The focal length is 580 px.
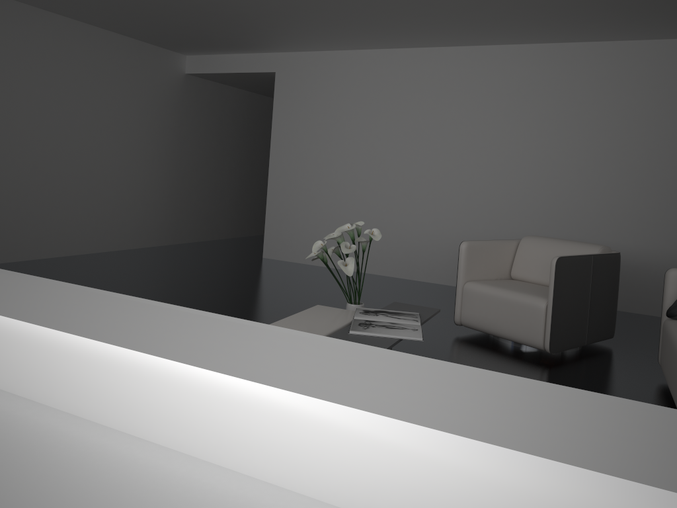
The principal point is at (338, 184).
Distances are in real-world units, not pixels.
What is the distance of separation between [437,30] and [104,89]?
3.72 m

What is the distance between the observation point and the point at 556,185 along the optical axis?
222 inches

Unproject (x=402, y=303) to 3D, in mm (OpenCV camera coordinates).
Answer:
(391, 727, 3534)

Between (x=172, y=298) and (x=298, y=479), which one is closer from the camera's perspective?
(x=298, y=479)

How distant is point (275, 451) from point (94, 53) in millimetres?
6736

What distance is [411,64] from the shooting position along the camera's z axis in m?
6.31

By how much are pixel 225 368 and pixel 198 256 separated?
669 centimetres

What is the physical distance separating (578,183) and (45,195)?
5300mm

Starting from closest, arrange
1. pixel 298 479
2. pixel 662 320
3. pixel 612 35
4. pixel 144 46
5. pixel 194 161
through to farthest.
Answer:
pixel 298 479
pixel 662 320
pixel 612 35
pixel 144 46
pixel 194 161

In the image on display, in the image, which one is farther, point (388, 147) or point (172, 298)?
point (388, 147)

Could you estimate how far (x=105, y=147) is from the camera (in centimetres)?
659

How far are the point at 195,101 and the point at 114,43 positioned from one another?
151 centimetres

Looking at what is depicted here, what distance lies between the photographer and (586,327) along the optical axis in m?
3.87

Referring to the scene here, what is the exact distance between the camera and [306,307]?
4641 mm

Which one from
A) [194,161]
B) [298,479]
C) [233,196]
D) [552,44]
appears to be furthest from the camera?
[233,196]

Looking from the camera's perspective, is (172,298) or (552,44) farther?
(552,44)

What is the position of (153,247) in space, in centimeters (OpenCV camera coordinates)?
(-234, 79, 735)

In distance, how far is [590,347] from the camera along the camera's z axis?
13.2 ft

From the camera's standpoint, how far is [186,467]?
37 centimetres

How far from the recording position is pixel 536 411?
0.35 meters

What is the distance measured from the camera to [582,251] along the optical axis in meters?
4.13

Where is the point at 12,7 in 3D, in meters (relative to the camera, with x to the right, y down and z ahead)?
(-3.08, -1.66, 5.49)

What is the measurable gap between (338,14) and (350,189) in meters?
2.10
